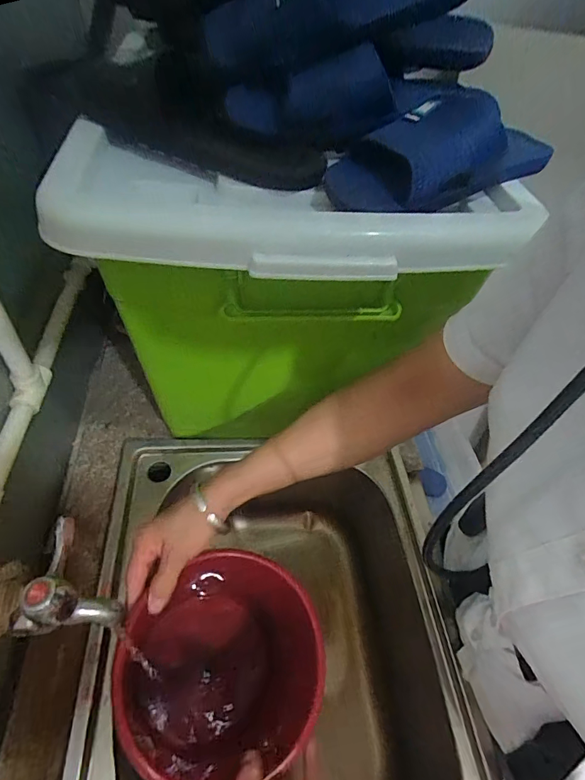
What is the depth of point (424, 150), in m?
0.332
